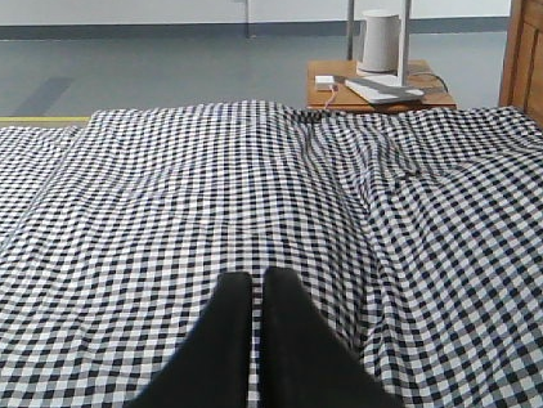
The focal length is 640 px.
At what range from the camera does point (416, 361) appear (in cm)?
75.3

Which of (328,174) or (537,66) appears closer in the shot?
(328,174)

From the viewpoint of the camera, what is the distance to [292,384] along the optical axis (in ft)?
0.264

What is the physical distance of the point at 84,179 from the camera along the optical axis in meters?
1.128

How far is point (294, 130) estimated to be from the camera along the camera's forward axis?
1.303 meters

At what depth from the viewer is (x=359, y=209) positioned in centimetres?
103.3

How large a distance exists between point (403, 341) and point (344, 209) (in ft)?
0.960

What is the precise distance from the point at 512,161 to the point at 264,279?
874mm

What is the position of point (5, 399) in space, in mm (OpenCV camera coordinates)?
(-258, 189, 633)

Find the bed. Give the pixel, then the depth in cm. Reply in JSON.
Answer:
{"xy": [167, 205], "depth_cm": 99.9}

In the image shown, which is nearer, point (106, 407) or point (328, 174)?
point (106, 407)

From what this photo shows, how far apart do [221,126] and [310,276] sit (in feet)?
1.840

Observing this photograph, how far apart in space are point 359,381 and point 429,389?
67.6 centimetres

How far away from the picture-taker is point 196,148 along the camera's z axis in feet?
3.958

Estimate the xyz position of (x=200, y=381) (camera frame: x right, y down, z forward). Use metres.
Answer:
(-0.009, 0.022, 0.080)

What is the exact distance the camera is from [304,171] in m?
1.093

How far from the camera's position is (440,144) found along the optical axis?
1324 mm
